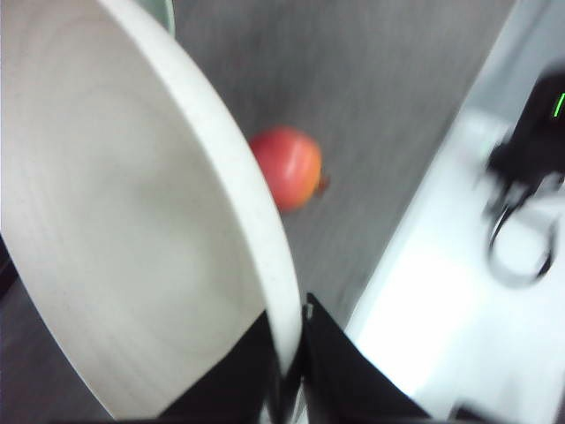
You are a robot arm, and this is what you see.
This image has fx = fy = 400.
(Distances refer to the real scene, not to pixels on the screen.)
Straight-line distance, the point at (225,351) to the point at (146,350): 6 cm.
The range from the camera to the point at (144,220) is 17 cm.
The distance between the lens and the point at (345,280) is 41 cm.
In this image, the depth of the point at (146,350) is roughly 19 cm.
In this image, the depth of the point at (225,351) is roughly 15 cm.
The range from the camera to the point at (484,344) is 40 cm.
